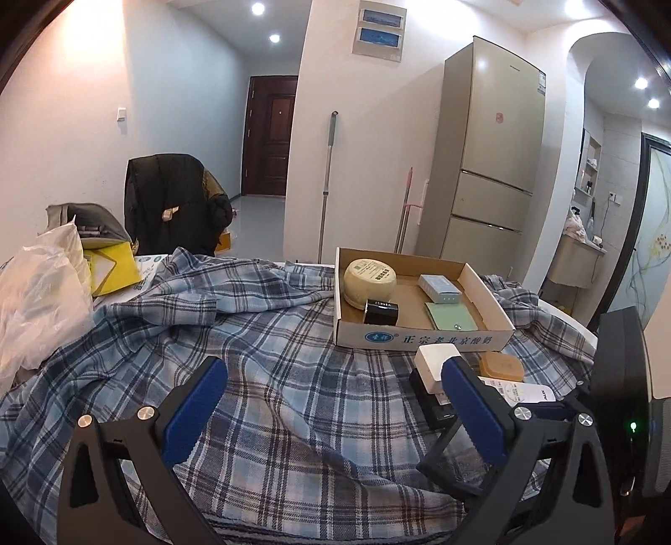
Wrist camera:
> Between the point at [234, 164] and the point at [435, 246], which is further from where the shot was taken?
Probably the point at [234, 164].
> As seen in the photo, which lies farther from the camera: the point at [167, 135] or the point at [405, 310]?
The point at [167, 135].
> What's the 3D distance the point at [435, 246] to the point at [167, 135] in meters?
Estimated: 2.44 m.
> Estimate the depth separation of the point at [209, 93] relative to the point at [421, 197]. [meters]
0.54 m, approximately.
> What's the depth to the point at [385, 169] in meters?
The depth is 1.56 m.
